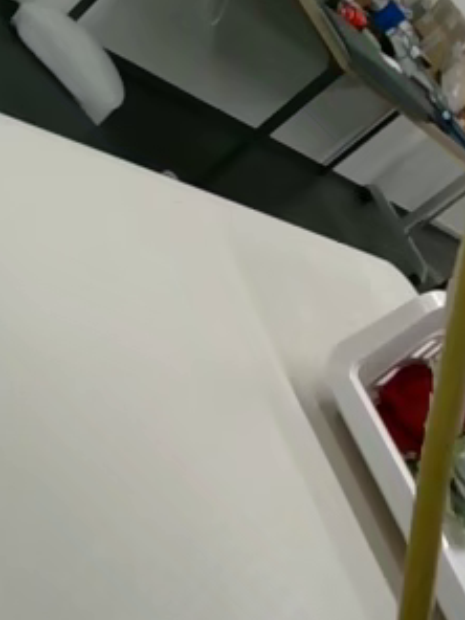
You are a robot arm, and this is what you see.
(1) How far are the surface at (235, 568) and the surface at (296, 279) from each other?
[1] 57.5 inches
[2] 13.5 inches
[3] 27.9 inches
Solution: [2]
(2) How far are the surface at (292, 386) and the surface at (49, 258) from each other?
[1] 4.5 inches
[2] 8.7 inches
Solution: [2]
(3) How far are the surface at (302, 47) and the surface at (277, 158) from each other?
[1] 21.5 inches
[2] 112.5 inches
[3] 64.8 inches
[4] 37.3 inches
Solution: [1]
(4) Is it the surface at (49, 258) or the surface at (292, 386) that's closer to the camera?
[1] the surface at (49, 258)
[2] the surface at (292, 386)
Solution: [1]
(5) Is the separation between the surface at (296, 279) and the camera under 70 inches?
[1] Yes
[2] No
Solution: [1]
